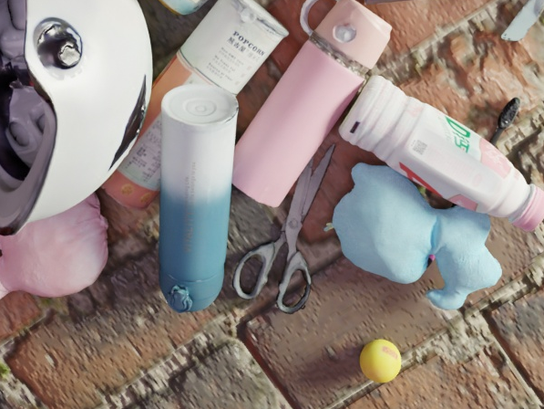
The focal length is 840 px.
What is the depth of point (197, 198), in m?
0.708
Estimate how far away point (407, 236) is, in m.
0.765
